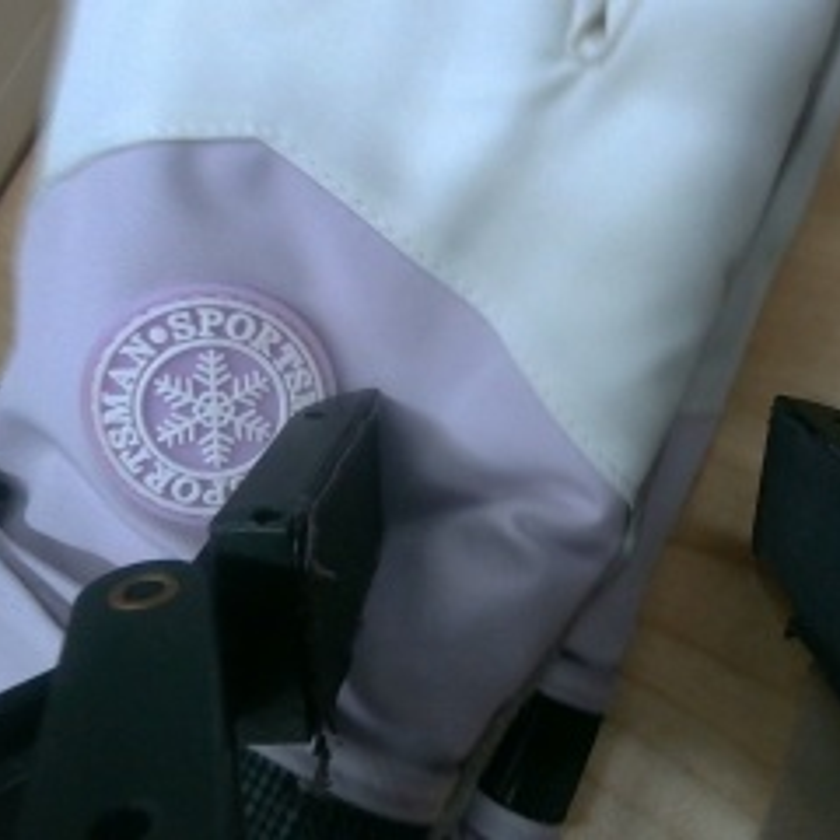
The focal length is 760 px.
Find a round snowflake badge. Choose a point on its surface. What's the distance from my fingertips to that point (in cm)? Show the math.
Where the fingertips would meet: pixel (555, 463), depth ≈ 11.2 cm
Round snowflake badge: pixel (211, 369), depth ≈ 9.8 cm
Forward = object depth - fingertip depth = 9.8 - 11.2 = -1.4 cm
Right of the fingertips ≈ -4.5 cm
Down from the fingertips ≈ -1.3 cm
Straight-line distance = sqrt(forward^2 + right^2 + down^2) = sqrt((-1.4)^2 + (-4.5)^2 + (-1.3)^2) = 4.9 cm
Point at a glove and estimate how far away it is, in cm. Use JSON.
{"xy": [411, 201], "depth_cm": 9.5}
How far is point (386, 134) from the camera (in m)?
0.095
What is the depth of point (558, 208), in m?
0.092
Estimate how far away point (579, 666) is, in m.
0.098
